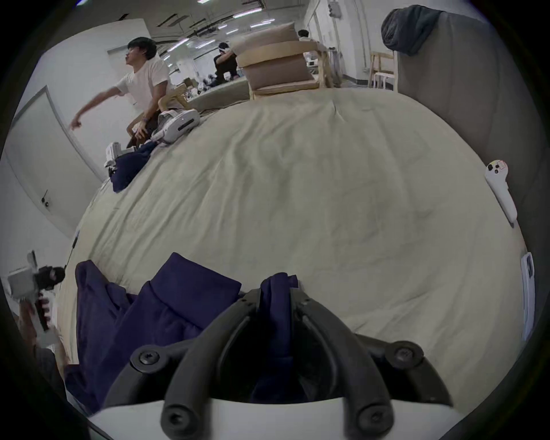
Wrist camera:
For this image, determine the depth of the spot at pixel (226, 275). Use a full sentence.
The camera is separated from the spot at pixel (226, 275) by 153 mm.

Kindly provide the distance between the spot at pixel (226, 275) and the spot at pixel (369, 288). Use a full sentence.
The actual distance between the spot at pixel (226, 275) and the spot at pixel (369, 288) is close to 134 mm.

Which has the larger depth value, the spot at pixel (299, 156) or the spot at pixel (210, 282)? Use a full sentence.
For the spot at pixel (299, 156) versus the spot at pixel (210, 282), the deeper object is the spot at pixel (299, 156).

